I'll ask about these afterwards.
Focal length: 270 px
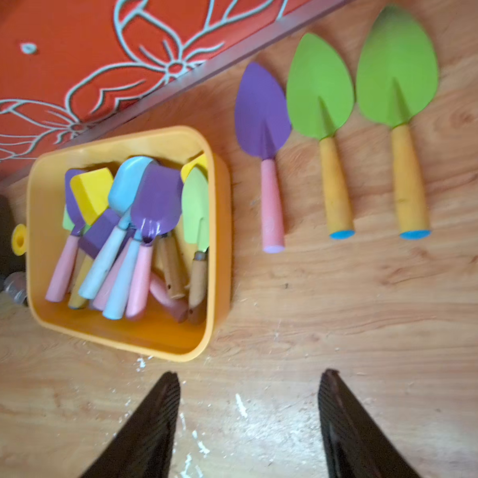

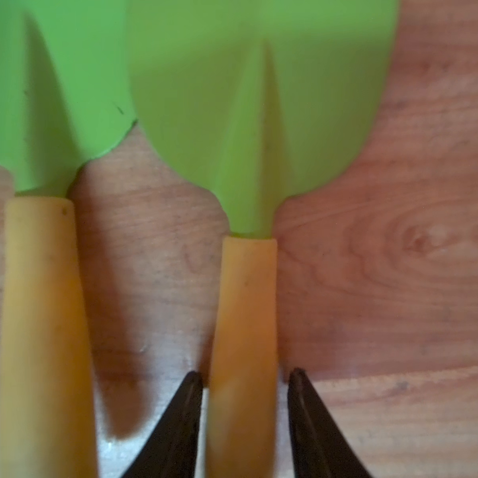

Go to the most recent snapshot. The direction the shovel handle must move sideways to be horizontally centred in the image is right.
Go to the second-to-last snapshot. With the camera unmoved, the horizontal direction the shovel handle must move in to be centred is left.
